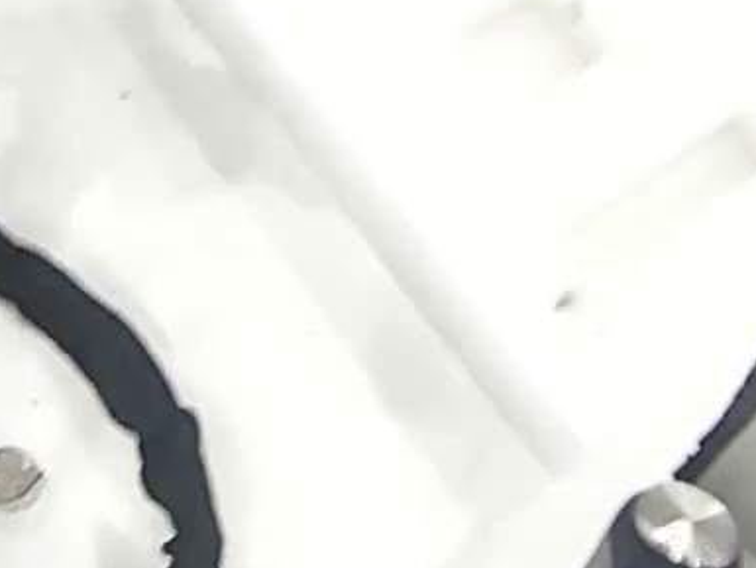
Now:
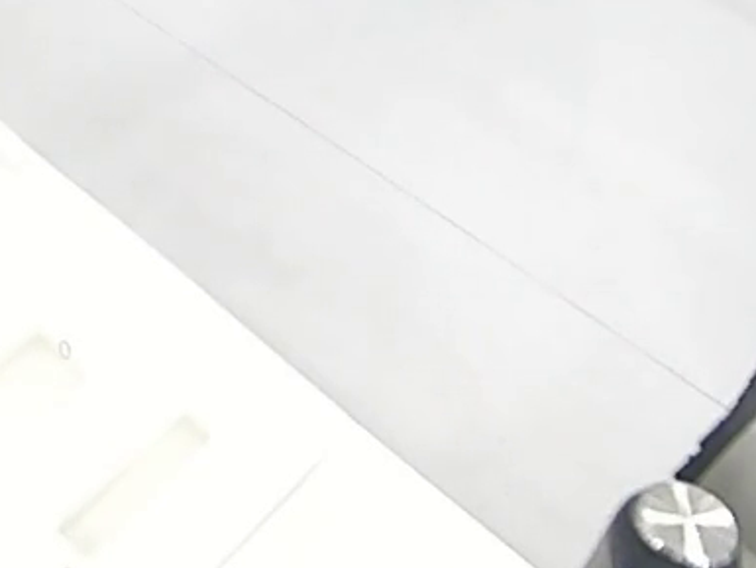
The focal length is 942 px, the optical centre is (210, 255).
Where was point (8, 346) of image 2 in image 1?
[498, 0]
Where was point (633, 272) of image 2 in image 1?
out of view
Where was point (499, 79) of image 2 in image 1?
out of view
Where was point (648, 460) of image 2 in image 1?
out of view
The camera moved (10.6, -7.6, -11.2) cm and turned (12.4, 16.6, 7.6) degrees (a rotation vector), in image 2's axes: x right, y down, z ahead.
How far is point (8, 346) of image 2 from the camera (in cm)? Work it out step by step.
In image 1: (498, 0)
Lens distortion: small
With the camera's turn undone = (498, 0) rotated by (-12.4, -16.6, -7.6) degrees = (191, 201)
Parallax in x = 191 - 8 = 183 px
Pixels from centre = 191 - 210 = -19 px
Depth = (focal length · move right - pixels from centre · move ahead) / parallax = (942 · 10.6 - (-19) · (-11.2)) / 183 = (9985.2 - 212.8) / 183 = 9772.4 / 183 = 53.4 cm
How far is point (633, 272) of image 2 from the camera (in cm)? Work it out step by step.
In image 1: out of view, so can't triangulate
Depth by eye ≈ 138.7 cm
